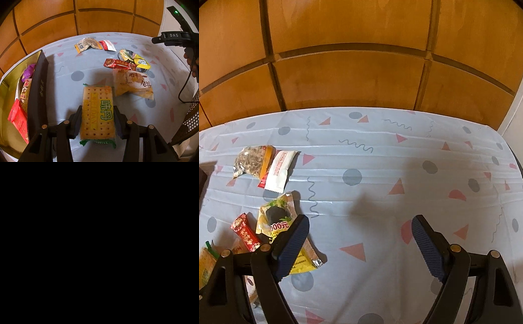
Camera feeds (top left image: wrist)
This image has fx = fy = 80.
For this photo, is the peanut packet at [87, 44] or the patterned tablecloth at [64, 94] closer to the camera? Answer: patterned tablecloth
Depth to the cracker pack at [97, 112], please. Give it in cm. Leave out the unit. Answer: 10.3
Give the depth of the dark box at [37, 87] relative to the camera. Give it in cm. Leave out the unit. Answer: 11.0
